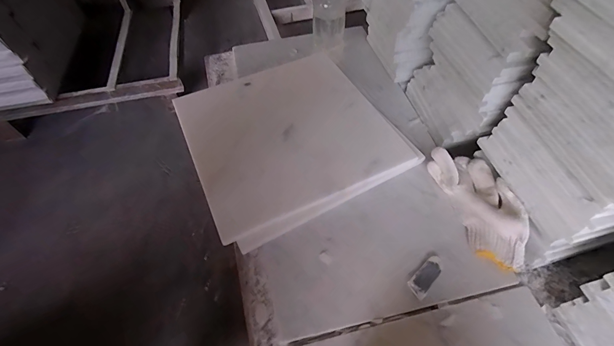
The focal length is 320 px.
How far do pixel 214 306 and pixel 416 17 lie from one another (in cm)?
117.9

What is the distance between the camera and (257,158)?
1.545 feet

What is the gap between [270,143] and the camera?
48.8 centimetres

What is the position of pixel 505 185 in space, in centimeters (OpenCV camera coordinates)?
(24.5, 1.5, 39.2)

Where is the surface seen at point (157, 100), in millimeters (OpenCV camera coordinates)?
(-837, -407, 1789)

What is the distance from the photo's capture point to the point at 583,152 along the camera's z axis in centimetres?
30.3

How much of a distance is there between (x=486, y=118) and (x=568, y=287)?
0.24m

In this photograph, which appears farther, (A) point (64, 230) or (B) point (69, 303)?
(A) point (64, 230)

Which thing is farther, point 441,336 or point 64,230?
point 64,230

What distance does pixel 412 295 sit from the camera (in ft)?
1.27

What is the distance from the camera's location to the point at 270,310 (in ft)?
1.29

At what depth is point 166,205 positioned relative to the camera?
158.2cm

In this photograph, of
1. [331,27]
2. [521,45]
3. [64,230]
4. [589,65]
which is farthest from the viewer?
[64,230]

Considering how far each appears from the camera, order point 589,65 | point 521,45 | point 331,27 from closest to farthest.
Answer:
1. point 589,65
2. point 521,45
3. point 331,27

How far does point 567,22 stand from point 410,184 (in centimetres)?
26.1

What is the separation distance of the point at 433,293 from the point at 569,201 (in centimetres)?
17.7

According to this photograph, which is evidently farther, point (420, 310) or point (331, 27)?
point (331, 27)

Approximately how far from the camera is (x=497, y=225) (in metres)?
0.39

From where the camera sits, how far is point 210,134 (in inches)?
20.08

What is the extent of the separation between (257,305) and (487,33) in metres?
0.44

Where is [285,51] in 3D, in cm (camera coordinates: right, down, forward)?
(-4.7, -26.1, 68.5)

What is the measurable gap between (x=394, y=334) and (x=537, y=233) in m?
0.20

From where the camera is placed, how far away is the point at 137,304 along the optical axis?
1.19m
